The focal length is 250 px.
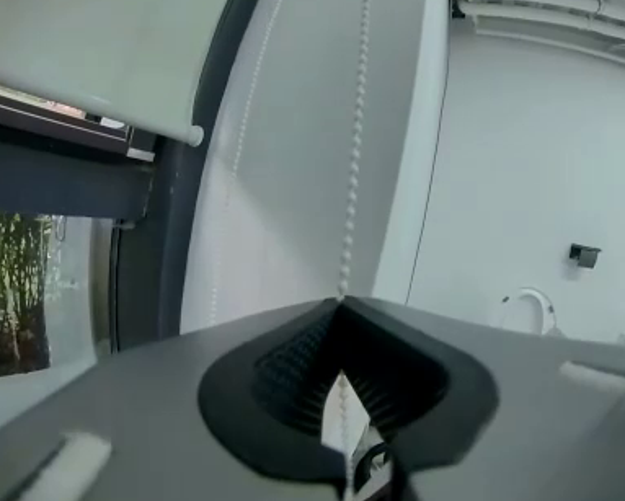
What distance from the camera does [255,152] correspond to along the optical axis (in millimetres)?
239

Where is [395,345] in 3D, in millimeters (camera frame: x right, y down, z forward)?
(27, 33, 83)

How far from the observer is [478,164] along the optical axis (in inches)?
49.87

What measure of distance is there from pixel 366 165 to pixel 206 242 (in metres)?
0.205

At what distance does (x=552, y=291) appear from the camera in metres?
1.083

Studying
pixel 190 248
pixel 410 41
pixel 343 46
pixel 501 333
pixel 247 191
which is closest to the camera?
pixel 501 333

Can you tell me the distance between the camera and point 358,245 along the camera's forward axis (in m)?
0.197

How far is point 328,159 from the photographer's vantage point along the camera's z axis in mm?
200

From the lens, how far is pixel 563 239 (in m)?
1.062

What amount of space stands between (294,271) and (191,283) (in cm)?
15.8

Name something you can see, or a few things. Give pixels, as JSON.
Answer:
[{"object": "white bead chain", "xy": [356, 142]}]

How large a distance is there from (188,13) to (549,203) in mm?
1821

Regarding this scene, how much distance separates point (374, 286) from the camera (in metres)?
0.196

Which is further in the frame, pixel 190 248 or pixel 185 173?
pixel 190 248

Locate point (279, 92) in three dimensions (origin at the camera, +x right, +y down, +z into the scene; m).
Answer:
(-0.038, -0.159, 0.217)

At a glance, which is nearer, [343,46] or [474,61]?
[343,46]

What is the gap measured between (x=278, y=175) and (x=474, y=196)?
4.869 feet

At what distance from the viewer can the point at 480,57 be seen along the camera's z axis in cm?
116.8
